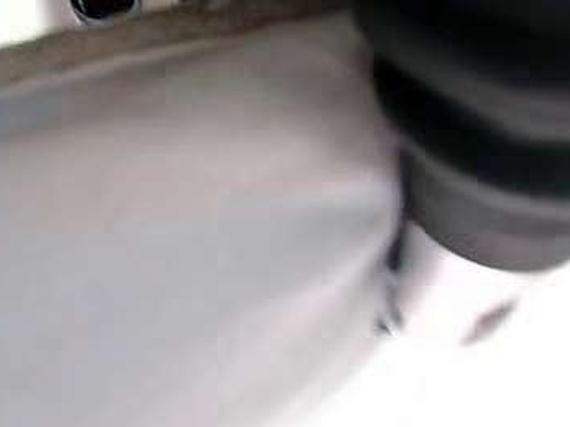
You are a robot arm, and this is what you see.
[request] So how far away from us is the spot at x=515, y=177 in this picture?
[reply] About 8.0 centimeters
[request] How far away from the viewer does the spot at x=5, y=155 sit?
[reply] About 9.3 centimeters
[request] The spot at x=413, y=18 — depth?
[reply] About 7.2 centimeters
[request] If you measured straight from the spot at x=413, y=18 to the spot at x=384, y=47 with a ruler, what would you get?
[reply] About 0.7 centimeters
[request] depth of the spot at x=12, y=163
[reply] About 9.5 centimeters
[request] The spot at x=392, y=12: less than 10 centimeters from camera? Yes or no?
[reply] Yes
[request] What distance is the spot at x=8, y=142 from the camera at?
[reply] About 9.2 centimeters
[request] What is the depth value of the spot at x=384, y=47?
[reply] About 7.8 centimeters
